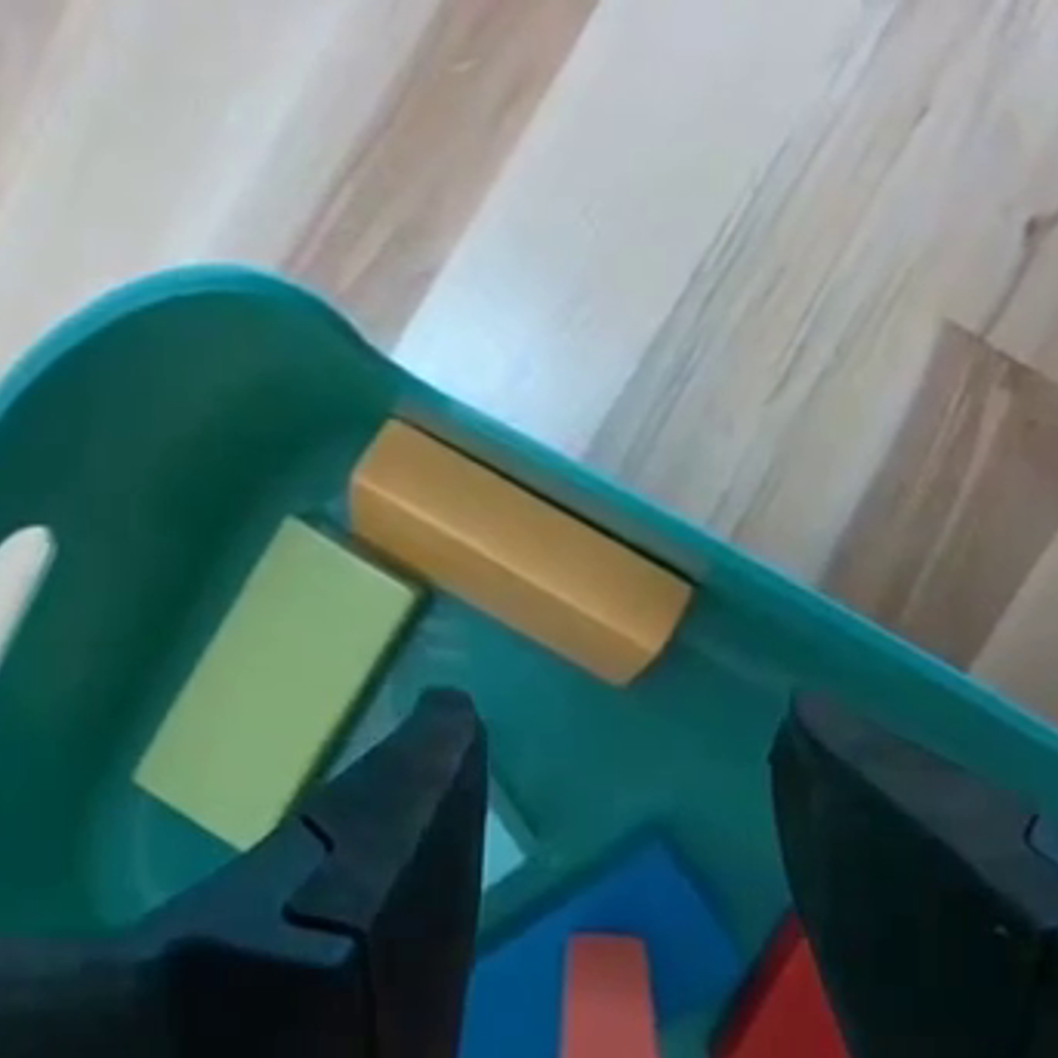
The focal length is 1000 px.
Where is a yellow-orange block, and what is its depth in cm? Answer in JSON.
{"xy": [445, 513], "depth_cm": 17.1}
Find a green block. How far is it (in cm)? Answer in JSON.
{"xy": [300, 643], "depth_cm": 18.9}
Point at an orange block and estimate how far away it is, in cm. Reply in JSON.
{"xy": [609, 1050], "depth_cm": 16.7}
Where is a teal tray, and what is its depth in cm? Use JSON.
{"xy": [177, 421], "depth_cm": 15.7}
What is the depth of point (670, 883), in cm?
19.3
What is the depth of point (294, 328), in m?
0.14
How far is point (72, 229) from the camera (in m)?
0.21
